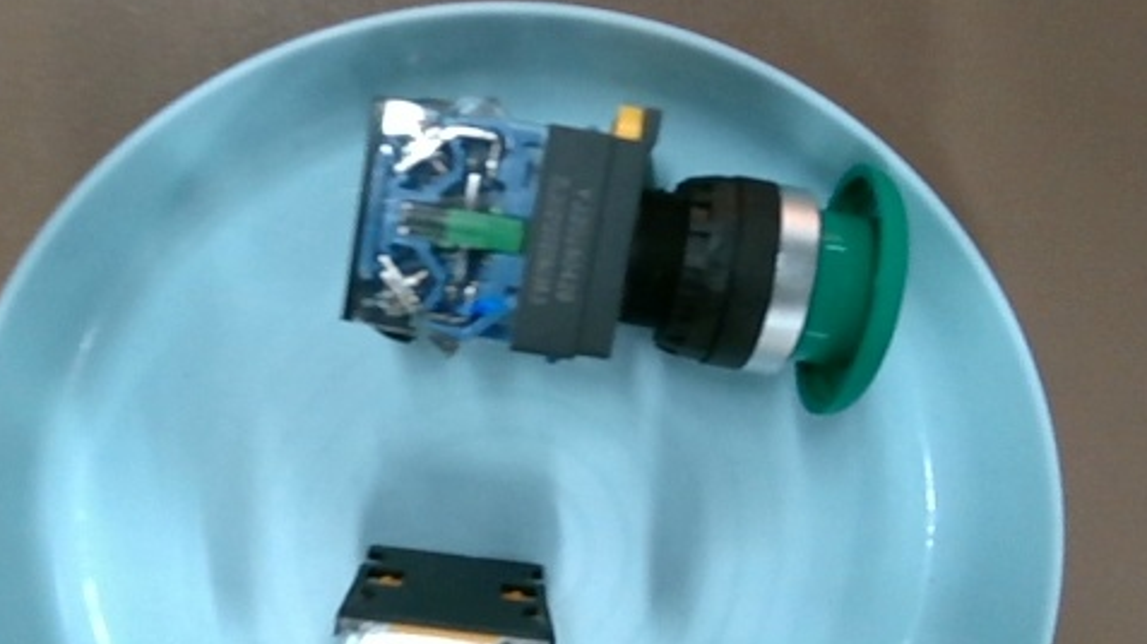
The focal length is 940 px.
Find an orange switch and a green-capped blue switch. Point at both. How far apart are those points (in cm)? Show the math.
Orange switch: at (436, 613), depth ~ 14.6 cm
Green-capped blue switch: at (599, 248), depth ~ 13.2 cm
Difference across the image ~ 6.1 cm
Depth difference = 14.6 - 13.2 = 1.4 cm
Straight-line distance = sqrt(difference across the image**2 + depth difference**2) = sqrt(6.1**2 + 1.4**2) = 6.3 cm
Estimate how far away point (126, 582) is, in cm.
17.2
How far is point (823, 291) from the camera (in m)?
0.136
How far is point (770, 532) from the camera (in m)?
0.170
